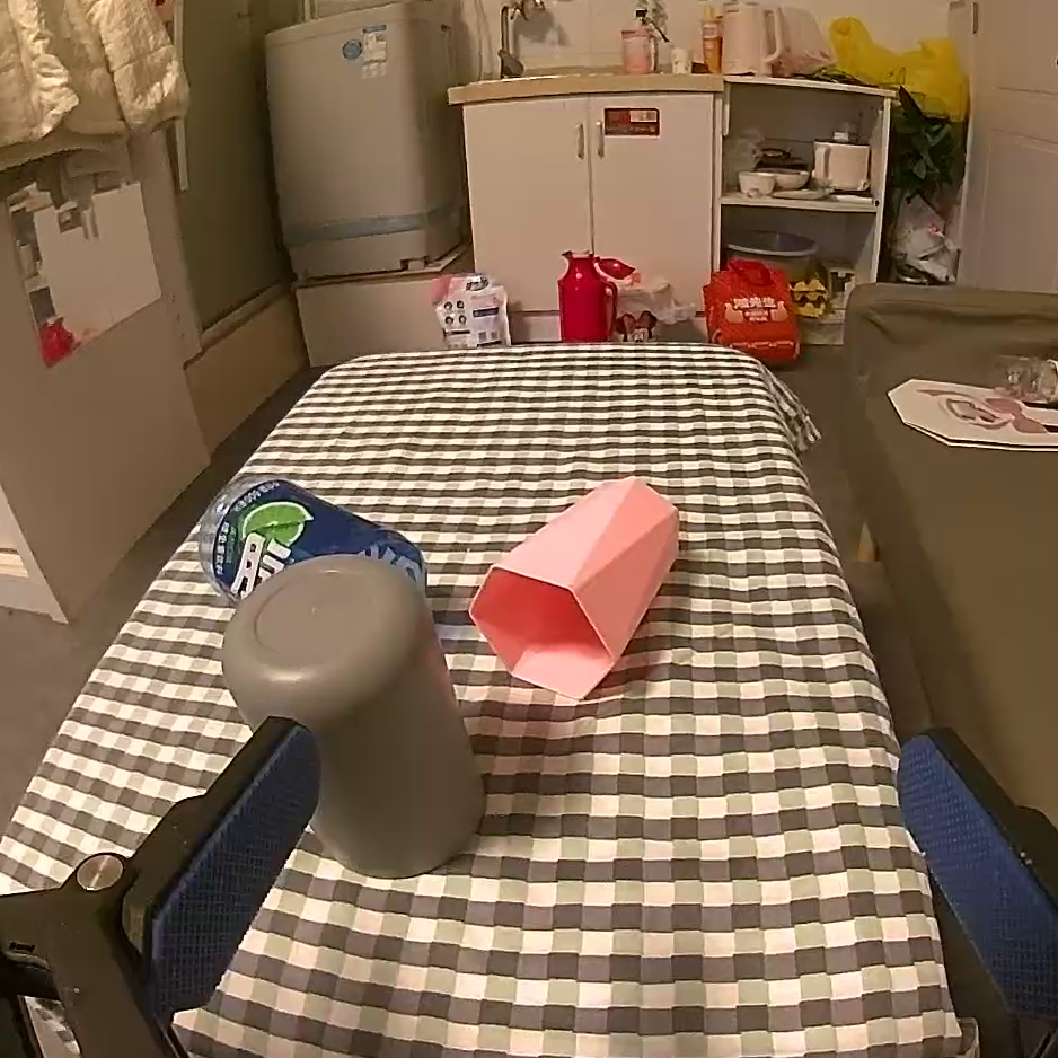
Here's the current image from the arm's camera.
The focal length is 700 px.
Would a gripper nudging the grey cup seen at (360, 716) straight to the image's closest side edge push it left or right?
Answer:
Left.
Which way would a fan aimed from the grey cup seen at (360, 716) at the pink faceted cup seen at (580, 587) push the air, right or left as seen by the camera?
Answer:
Right.
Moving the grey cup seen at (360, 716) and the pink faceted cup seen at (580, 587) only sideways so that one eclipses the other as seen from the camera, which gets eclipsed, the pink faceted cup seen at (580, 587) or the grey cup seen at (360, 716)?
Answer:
The pink faceted cup.
